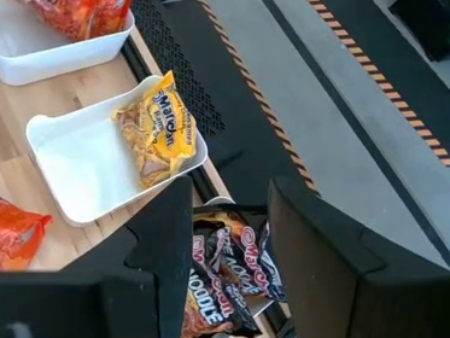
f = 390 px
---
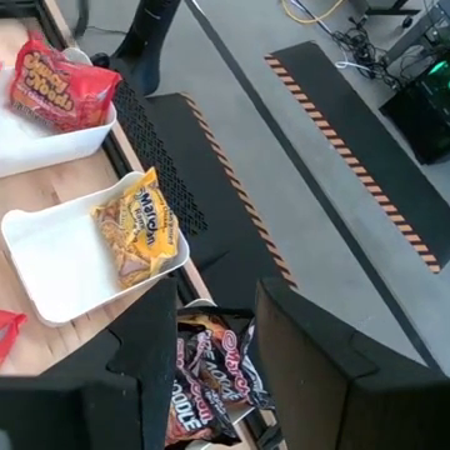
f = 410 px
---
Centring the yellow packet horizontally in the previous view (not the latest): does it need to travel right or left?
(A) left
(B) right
(B)
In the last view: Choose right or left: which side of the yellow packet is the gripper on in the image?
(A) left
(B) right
(B)
